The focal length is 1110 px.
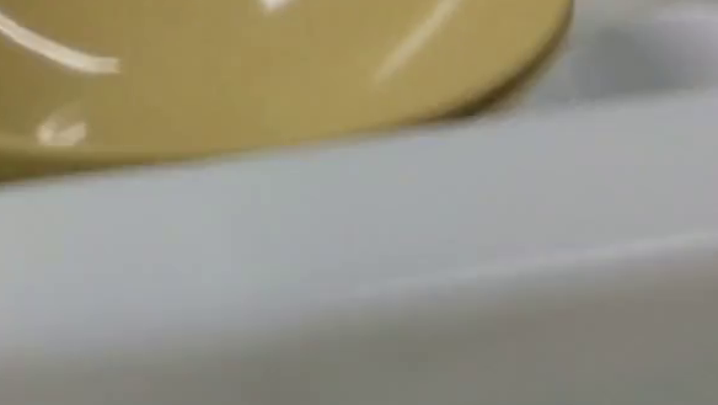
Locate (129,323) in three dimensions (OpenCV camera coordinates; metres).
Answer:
(-0.026, 0.013, 0.122)

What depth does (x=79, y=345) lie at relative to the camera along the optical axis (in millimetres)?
121

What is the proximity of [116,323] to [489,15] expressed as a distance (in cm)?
22.6

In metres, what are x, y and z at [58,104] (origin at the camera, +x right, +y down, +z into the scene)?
(-0.100, -0.033, 0.365)

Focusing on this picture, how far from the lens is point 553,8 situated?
0.298m

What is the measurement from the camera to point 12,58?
36.2cm

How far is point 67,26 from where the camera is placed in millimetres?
379

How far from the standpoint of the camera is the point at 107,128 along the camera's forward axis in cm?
36.5

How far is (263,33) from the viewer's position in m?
0.391

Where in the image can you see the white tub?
[221, 256]

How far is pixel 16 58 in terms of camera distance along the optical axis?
36.4cm

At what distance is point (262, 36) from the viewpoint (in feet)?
1.279
